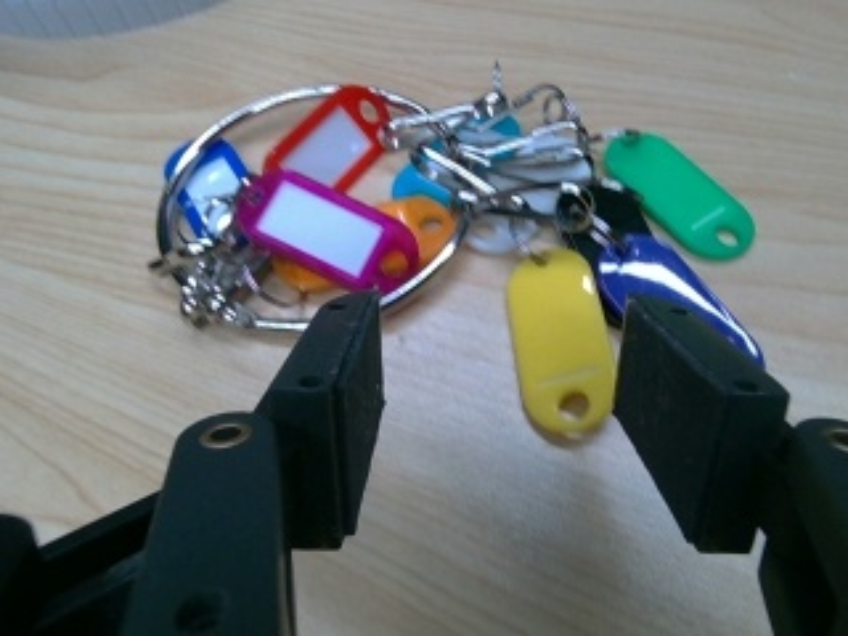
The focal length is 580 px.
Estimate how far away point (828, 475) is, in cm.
6.1
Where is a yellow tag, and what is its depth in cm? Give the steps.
Location: (560, 332)
Opposite edges: (514, 351), (605, 336)
Apparent size = √((605 - 514)² + (351 - 336)²) = 92 px
Real size ≈ 2.1 cm
Depth = focal length · real size / apparent size = 580 · 2.1 / 92 = 13.2 cm
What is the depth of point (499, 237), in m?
0.153
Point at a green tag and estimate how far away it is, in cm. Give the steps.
Location: (700, 213)
Opposite edges: (622, 136), (738, 252)
Apparent size = √((738 - 622)² + (252 - 136)²) = 164 px
Real size ≈ 4.6 cm
Depth = focal length · real size / apparent size = 580 · 4.6 / 164 = 16.3 cm
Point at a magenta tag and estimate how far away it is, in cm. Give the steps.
Location: (300, 218)
Opposite edges: (241, 193), (412, 272)
Apparent size = √((412 - 241)² + (272 - 193)²) = 188 px
Real size ≈ 4.8 cm
Depth = focal length · real size / apparent size = 580 · 4.8 / 188 = 14.8 cm
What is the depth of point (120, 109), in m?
0.193
